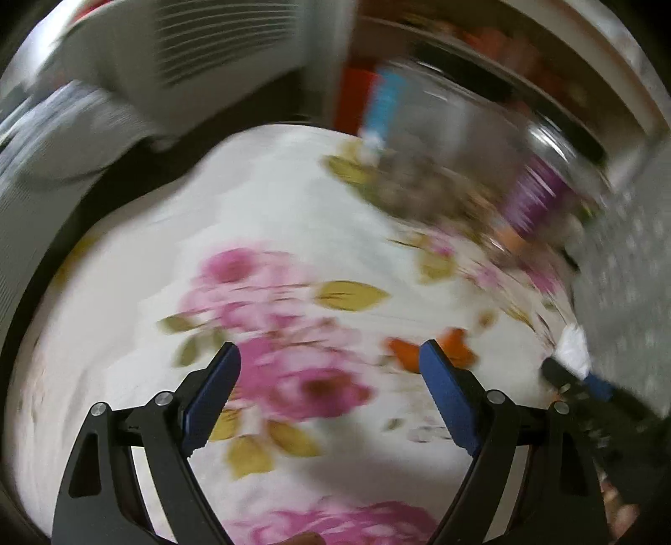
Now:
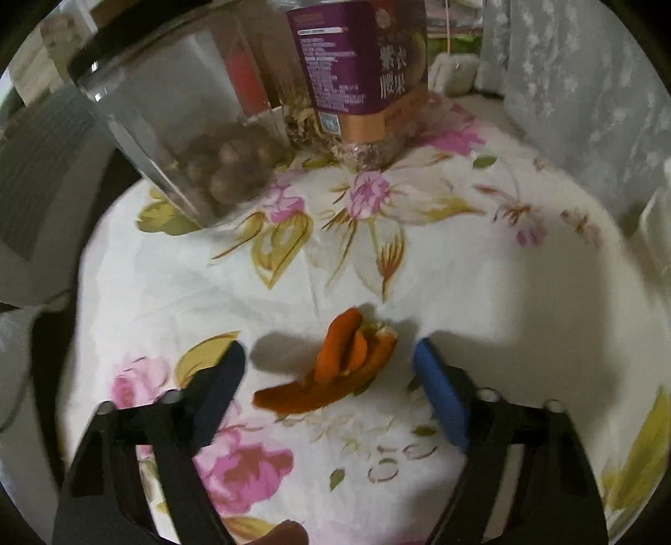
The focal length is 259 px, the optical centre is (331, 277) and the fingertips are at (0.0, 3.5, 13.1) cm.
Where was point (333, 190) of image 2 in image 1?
[473, 260]
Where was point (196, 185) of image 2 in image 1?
[403, 185]
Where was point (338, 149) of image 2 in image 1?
[487, 239]
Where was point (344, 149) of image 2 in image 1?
[492, 243]
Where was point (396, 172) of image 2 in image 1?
[507, 277]
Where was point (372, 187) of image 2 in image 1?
[494, 276]
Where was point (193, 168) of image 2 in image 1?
[411, 174]
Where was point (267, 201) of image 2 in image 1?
[434, 234]
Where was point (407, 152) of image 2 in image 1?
[516, 270]
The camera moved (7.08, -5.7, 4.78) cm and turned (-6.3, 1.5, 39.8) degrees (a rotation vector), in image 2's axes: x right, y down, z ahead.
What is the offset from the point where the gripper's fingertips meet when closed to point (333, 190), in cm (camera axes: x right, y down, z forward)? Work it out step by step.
Same point in image 1: (473, 260)
Lens distortion: too large to triangulate
Depth by eye ≈ 14.6 cm
Right of the camera ≈ 0.1 cm
Down from the camera ≈ -5.2 cm
From the fingertips = (right, down, depth) − fingertips = (0.1, -5.2, 14.6) − (0.0, 3.5, 13.1) = (0.1, -8.7, 1.5) cm
Between the fingers? no
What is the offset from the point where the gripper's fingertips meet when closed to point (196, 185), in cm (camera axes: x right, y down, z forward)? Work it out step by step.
Same point in image 1: (403, 185)
Lens distortion: too large to triangulate
Depth by eye ≈ 15.5 cm
Right of the camera ≈ -9.4 cm
Down from the camera ≈ -6.5 cm
From the fingertips = (right, down, depth) − fingertips = (-9.4, -6.5, 15.5) − (0.0, 3.5, 13.1) = (-9.4, -10.0, 2.4) cm
Between the fingers? no
